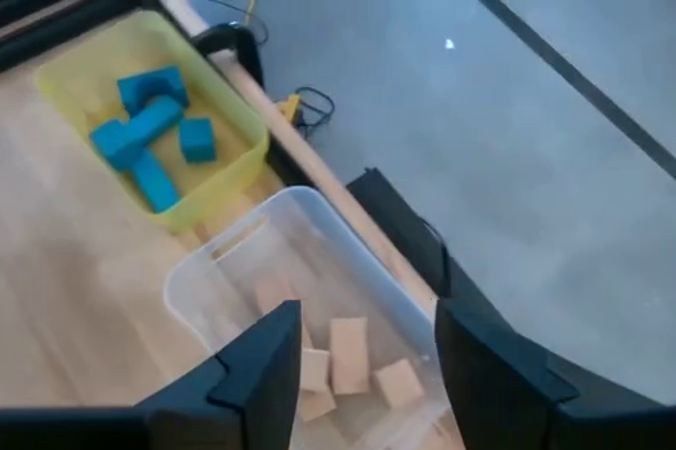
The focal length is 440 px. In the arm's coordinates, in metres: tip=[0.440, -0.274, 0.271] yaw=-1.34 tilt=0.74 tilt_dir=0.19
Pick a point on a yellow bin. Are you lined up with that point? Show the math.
Yellow bin: at (138, 46)
Going straight down, the gripper lands at: (331, 385)
Error right in the image ≈ -0.195 m
Error up in the image ≈ 0.315 m
Image right, in the arm's axes = (cos(yaw), sin(yaw)) = (cos(-1.34), sin(-1.34)) = (0.229, -0.973)
Image up, in the arm's axes = (-sin(yaw), cos(yaw)) = (0.973, 0.229)
Move = error right · image right + error up · image up = -0.195 · (0.229, -0.973) + 0.315 · (0.973, 0.229) = (0.262, 0.262) m
Goal = tip + move = (0.440, -0.274) + (0.262, 0.262) = (0.702, -0.012) m
Distance to move = √(0.262² + 0.262²) = 0.371 m
Lined up (within 0.02 m)? 0.371 ≥ 0.02, so no
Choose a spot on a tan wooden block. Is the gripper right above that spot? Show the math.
Tan wooden block: at (400, 386)
Going straight down, the gripper lands at: (331, 385)
Error right in the image ≈ 0.054 m
Error up in the image ≈ -0.001 m
Image right, in the arm's axes = (cos(yaw), sin(yaw)) = (cos(-1.34), sin(-1.34)) = (0.229, -0.973)
Image up, in the arm's axes = (-sin(yaw), cos(yaw)) = (0.973, 0.229)
Move = error right · image right + error up · image up = 0.054 · (0.229, -0.973) + (-0.001) · (0.973, 0.229) = (0.011, -0.053) m
Goal = tip + move = (0.440, -0.274) + (0.011, -0.053) = (0.451, -0.327) m
Distance to move = √(0.011² + (-0.053)²) = 0.054 m
Lined up (within 0.02 m)? 0.054 ≥ 0.02, so no
